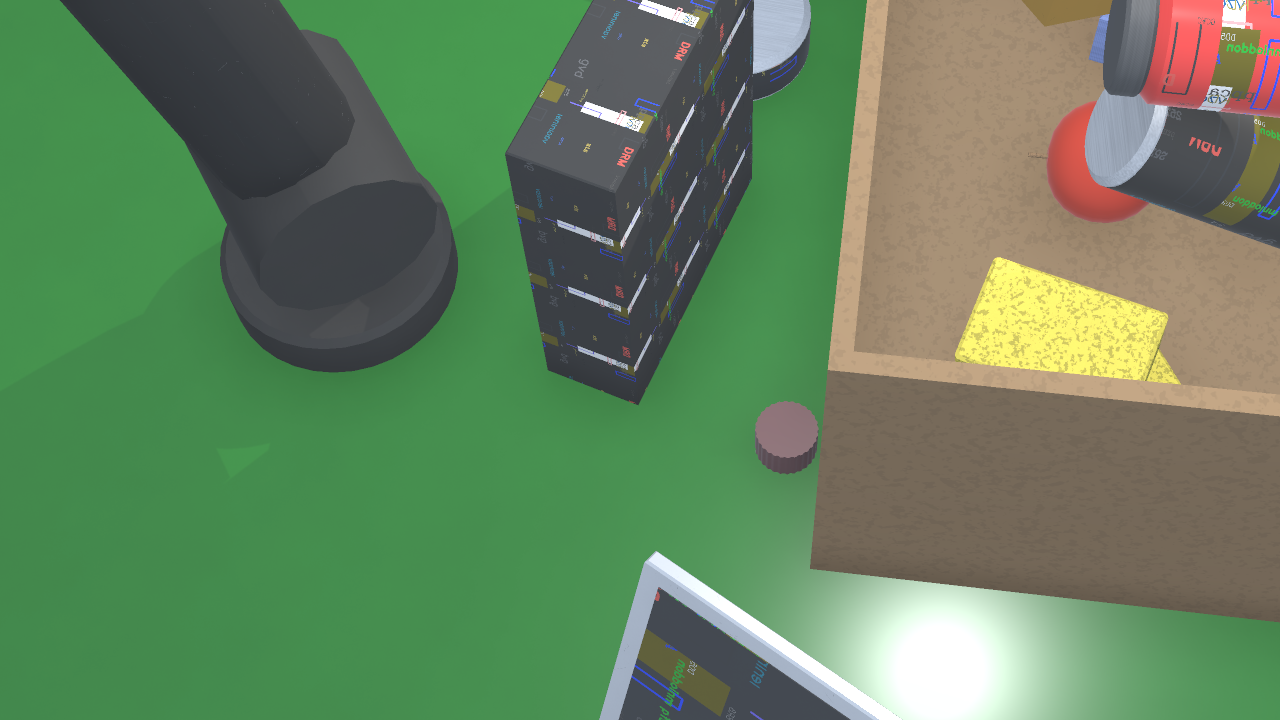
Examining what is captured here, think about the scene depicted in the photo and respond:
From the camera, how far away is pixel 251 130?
2.770 ft

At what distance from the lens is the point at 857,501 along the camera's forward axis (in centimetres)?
86.8

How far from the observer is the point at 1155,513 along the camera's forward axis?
834 millimetres

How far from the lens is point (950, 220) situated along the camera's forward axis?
1038 mm

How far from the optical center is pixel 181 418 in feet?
3.305

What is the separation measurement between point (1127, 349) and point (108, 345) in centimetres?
54.0

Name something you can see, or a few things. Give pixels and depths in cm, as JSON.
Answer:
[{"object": "sponge", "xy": [1058, 326], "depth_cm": 92.5}]

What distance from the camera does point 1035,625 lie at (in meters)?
0.932

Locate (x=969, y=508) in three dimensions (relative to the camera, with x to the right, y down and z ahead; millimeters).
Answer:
(150, 68, 857)

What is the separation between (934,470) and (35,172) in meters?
0.565

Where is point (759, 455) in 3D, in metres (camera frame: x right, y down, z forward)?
(0.062, 0.049, 0.975)

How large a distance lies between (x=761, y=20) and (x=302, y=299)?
313 mm

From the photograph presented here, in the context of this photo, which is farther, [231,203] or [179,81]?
[231,203]

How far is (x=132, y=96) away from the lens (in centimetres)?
110.7

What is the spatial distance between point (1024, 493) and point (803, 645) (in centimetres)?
15.6

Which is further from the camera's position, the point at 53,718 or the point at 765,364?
the point at 765,364

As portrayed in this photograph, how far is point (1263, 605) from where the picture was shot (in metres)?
0.910
